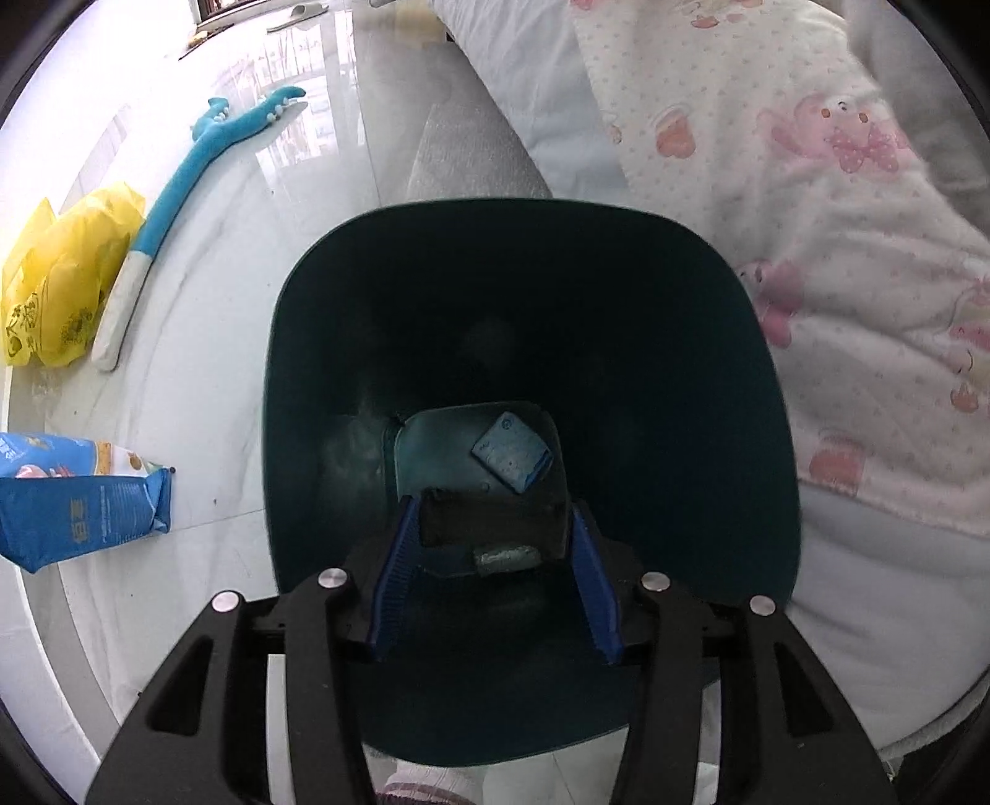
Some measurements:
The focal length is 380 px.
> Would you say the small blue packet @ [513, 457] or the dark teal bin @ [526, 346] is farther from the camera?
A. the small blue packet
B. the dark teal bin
A. the small blue packet
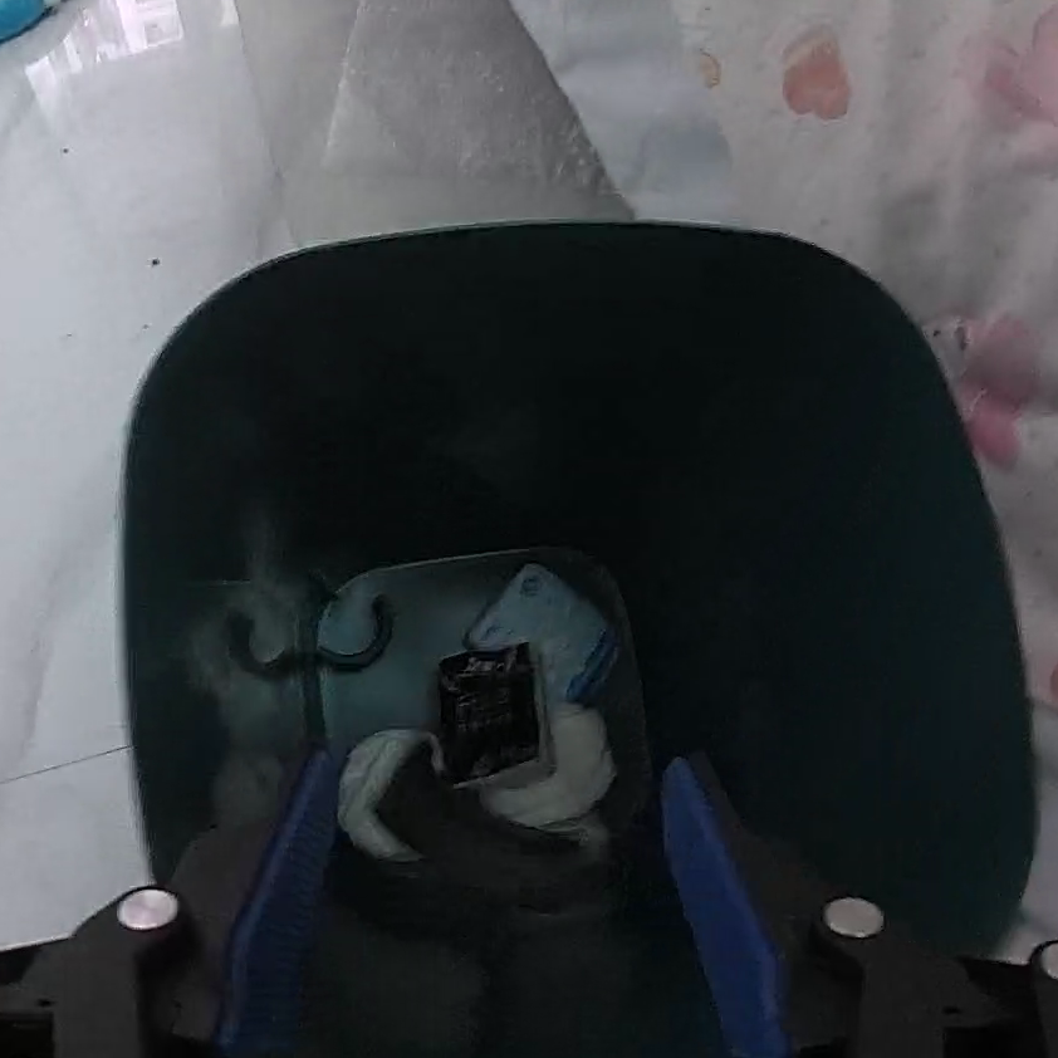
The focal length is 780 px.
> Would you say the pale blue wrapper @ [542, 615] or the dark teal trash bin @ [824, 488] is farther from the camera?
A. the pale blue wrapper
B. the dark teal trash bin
A. the pale blue wrapper
